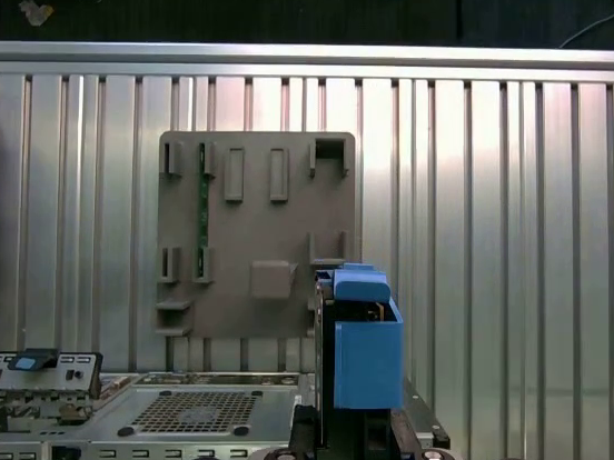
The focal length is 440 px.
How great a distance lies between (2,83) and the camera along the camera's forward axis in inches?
19.02

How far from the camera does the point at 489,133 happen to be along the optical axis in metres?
0.472

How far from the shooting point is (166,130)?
18.85 inches

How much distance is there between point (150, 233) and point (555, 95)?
0.465m

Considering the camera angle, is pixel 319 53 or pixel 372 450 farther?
pixel 319 53

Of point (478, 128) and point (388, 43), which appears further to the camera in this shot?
point (388, 43)

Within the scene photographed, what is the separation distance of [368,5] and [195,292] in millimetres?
1168

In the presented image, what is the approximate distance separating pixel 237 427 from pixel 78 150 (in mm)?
341

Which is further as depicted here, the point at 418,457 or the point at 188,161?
the point at 188,161

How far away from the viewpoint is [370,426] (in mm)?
125

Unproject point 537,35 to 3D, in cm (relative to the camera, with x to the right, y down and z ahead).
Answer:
(69.4, -58.8, 129.9)

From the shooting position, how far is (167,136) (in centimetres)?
46.8

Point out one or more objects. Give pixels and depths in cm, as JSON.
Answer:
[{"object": "fixture plate", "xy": [258, 236], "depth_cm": 46.1}]

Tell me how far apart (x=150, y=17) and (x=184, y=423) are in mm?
1324

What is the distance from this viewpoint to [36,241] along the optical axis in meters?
0.476

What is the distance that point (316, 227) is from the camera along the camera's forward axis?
462 mm

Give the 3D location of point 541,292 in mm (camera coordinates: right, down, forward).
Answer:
(253, 68, 462)

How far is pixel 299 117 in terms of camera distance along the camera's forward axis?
477 mm
